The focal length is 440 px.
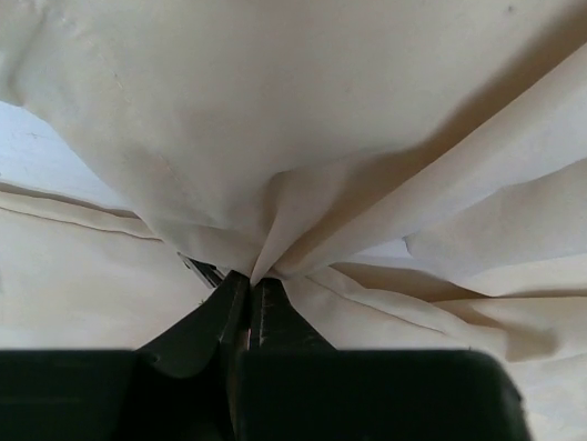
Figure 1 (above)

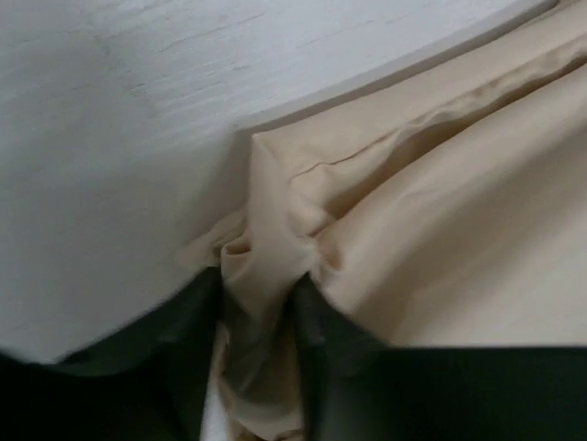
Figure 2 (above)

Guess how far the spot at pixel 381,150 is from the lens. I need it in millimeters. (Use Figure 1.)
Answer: 119
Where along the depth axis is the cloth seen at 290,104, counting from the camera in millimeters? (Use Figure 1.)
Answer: 113
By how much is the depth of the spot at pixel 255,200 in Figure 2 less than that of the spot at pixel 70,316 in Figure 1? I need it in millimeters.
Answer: 53
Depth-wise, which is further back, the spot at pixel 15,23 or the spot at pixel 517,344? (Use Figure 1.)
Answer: spot at pixel 517,344
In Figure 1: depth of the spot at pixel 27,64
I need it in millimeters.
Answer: 114
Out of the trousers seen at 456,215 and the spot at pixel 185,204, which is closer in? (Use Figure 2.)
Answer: spot at pixel 185,204
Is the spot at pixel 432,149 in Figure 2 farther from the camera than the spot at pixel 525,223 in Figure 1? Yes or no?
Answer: Yes.
